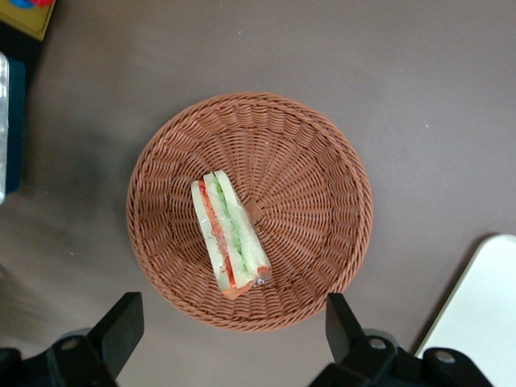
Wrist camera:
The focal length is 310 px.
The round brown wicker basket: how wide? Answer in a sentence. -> I'd say 291 mm.
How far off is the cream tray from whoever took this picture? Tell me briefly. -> About 436 mm.
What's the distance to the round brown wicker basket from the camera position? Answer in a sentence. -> The camera is 391 mm from the round brown wicker basket.
